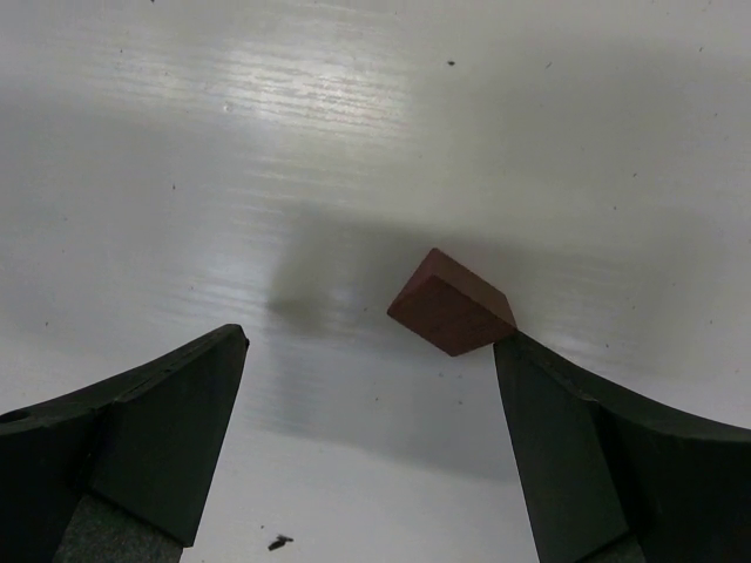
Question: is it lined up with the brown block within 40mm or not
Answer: Yes

